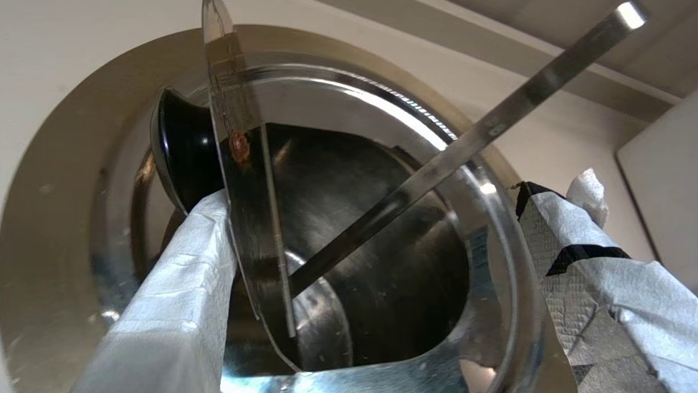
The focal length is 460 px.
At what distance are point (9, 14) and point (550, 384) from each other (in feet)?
1.03

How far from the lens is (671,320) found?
7.6cm

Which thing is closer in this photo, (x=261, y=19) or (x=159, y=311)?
(x=159, y=311)

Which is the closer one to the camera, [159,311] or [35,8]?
[159,311]

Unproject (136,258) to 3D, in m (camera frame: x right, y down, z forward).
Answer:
(-0.081, 0.024, 0.175)

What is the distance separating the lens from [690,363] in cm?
6.9

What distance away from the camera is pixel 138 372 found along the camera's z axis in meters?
0.07

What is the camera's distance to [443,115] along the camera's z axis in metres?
0.30

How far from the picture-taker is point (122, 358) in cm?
6.9

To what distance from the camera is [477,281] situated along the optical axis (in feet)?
0.84

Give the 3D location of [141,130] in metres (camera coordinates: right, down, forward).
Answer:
(-0.090, -0.029, 0.201)

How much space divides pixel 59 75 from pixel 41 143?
0.131ft

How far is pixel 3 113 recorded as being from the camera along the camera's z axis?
18.5 centimetres

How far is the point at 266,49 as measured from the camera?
260 millimetres

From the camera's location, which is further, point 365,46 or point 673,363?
point 365,46

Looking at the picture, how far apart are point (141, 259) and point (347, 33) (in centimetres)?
21.2

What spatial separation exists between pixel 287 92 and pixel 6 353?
0.551 feet

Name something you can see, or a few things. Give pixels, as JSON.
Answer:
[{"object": "stainless lid", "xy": [249, 246]}, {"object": "slanted utensil handle", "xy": [461, 153]}]
